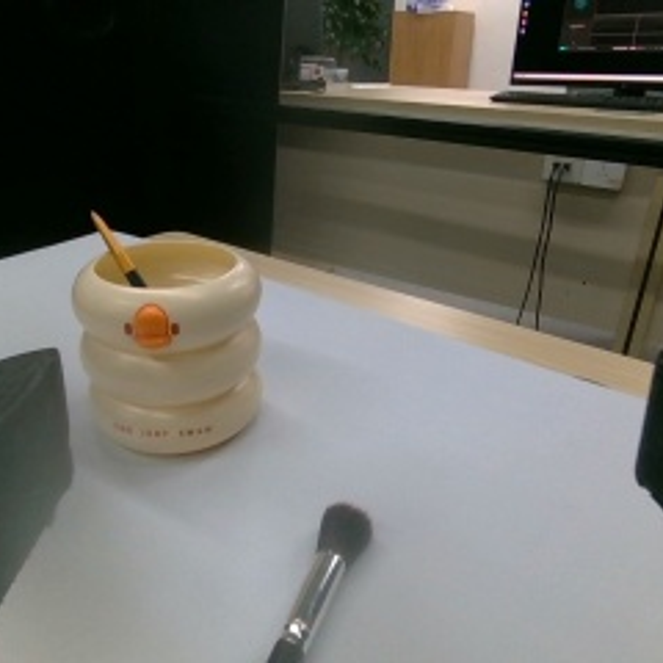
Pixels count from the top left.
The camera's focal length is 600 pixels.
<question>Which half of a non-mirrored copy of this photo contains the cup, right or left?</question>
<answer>Left</answer>
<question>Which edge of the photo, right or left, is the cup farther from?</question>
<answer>Right</answer>
